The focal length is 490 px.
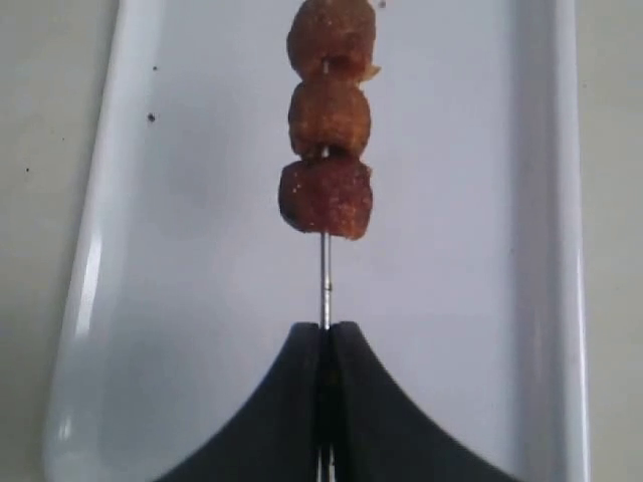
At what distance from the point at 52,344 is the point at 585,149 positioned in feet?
0.73

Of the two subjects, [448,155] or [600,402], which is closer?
[600,402]

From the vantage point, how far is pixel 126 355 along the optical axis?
0.661 ft

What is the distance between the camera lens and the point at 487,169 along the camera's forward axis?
17.5 cm

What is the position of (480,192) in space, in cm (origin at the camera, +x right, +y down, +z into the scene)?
(5.7, -1.0, 17.4)

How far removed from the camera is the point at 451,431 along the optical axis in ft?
0.53

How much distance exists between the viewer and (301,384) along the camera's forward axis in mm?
88

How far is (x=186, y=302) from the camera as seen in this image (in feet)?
0.65

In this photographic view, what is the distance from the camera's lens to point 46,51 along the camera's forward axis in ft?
0.83

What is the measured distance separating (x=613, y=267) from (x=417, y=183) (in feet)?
0.22

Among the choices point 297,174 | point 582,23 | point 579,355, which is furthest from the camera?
point 582,23

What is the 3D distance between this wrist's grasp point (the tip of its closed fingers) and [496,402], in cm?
7.2

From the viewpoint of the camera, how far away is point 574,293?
15.4cm

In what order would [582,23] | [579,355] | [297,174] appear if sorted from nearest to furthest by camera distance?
[297,174]
[579,355]
[582,23]

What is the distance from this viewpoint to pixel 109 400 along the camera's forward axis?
0.655 feet

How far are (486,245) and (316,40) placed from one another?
0.10 meters

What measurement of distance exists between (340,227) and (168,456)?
0.14 meters

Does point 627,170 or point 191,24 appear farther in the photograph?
point 191,24

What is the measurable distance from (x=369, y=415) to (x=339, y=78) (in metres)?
0.07

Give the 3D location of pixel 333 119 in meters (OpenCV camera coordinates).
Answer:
(0.003, -0.022, 0.107)

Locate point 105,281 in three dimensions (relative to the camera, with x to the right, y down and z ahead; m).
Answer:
(-0.090, 0.026, 0.211)

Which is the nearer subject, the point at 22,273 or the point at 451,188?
the point at 451,188

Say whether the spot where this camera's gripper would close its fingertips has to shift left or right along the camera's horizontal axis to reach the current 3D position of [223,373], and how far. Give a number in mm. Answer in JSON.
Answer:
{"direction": "left", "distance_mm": 38}

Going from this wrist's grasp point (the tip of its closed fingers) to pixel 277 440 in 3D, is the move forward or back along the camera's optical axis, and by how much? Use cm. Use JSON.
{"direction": "back", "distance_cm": 5.0}

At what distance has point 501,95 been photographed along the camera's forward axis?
17.9cm

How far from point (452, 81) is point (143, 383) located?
0.546ft

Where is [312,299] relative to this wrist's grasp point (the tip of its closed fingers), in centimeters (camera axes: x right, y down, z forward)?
(-0.4, -0.5, 6.3)
